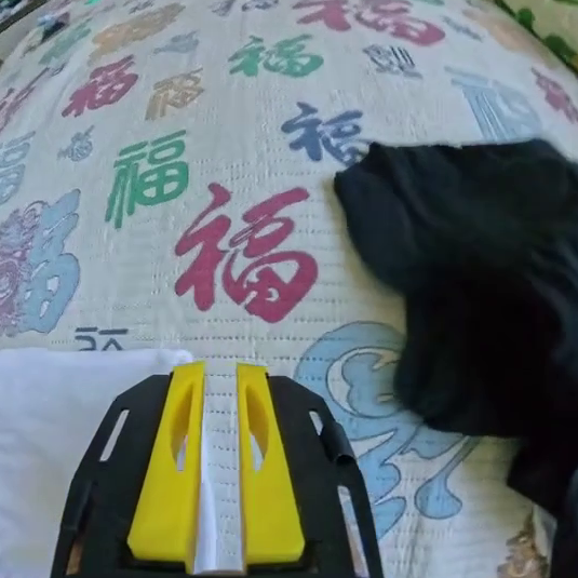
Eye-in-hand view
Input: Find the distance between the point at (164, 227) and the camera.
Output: 241 mm
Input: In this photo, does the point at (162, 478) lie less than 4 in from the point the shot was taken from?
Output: yes
